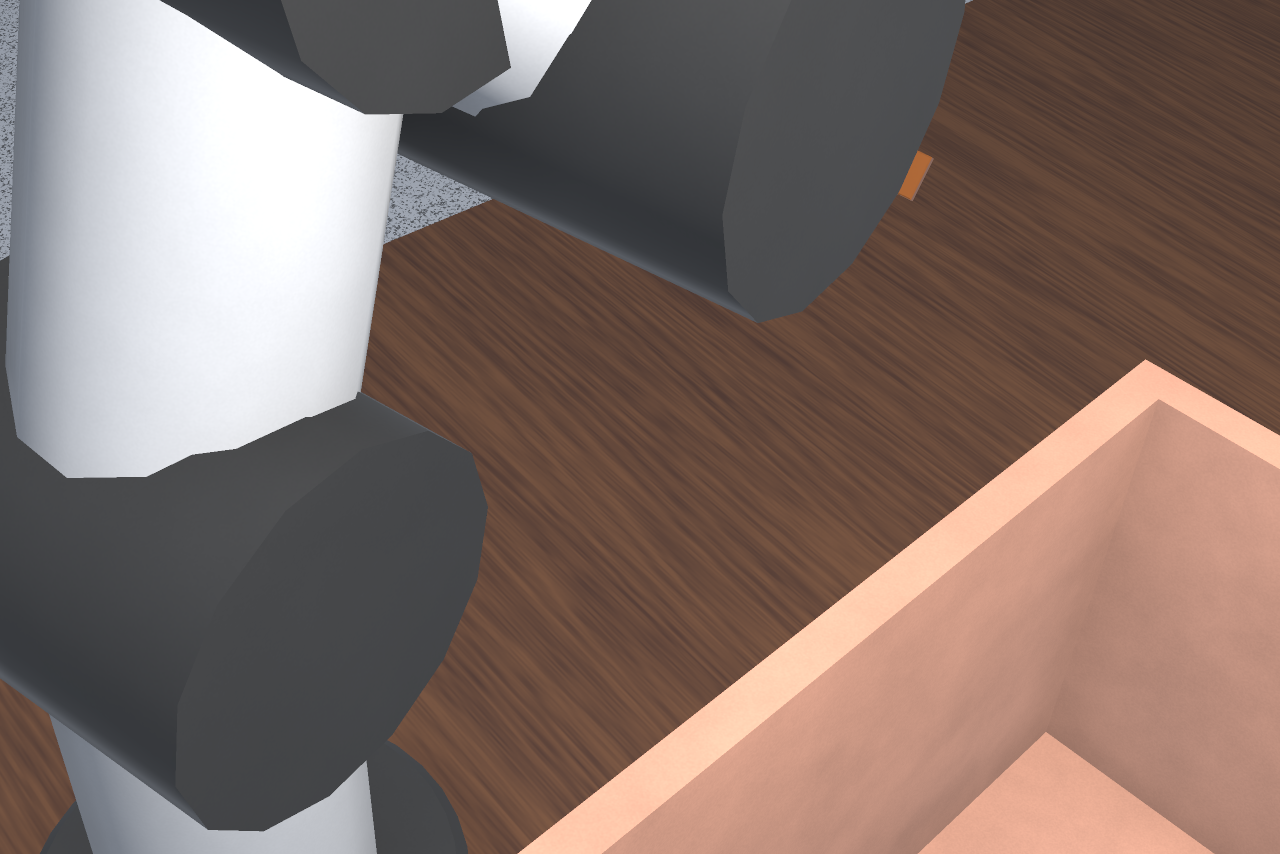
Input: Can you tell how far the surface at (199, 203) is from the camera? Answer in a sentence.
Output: I'd estimate 34 cm.
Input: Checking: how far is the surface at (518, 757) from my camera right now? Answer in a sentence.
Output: It's roughly 61 cm from the lens.
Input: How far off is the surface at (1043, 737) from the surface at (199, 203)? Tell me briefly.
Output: About 41 cm.
